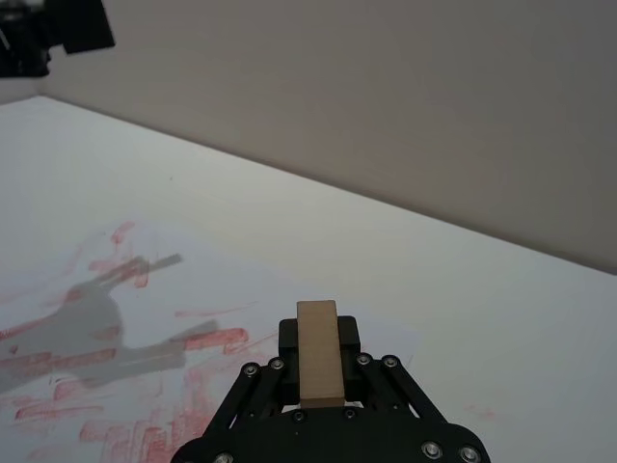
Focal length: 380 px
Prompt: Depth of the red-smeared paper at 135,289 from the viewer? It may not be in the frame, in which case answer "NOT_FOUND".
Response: 11.4 in

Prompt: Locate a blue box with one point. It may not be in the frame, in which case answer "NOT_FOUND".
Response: NOT_FOUND

